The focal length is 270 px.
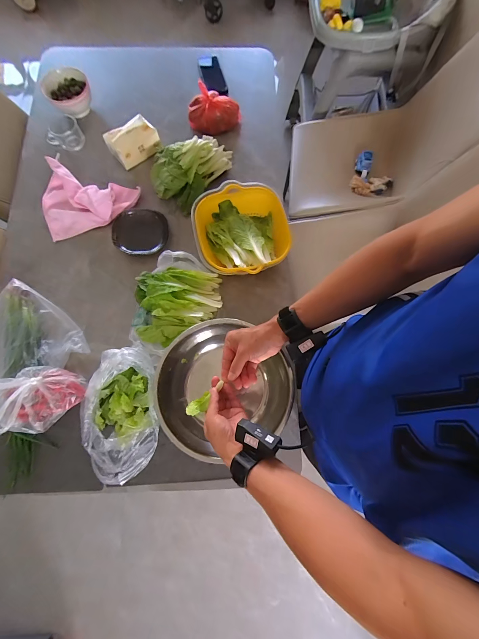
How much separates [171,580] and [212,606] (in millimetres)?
201

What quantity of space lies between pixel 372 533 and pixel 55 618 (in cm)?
157.2

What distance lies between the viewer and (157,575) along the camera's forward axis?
3.589 feet

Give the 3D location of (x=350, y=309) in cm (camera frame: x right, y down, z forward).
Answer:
(18.5, -1.5, 43.9)

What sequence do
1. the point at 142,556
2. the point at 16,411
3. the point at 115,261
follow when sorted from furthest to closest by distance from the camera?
the point at 142,556
the point at 115,261
the point at 16,411

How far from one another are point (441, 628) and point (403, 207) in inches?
45.42

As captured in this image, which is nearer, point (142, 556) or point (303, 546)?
point (303, 546)

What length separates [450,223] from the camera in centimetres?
28.8

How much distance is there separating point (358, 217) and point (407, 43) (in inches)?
29.01

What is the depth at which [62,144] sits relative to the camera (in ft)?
2.70

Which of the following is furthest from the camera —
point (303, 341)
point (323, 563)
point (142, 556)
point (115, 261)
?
point (142, 556)

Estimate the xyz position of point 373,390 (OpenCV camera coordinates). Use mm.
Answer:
(155, 83, 300)

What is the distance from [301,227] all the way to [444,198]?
47.7 centimetres

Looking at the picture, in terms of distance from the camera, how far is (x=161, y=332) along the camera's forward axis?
2.186ft

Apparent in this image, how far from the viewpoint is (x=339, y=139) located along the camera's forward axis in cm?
133.0

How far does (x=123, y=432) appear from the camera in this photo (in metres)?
0.61

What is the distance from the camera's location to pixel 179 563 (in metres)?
1.11

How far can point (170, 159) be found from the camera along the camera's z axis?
2.457ft

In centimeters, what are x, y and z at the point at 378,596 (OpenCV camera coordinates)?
(12.8, 25.6, 23.2)

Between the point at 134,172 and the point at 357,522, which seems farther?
the point at 134,172

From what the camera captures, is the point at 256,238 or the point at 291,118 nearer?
the point at 256,238

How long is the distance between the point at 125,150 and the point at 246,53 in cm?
59.7

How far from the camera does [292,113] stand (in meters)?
1.77
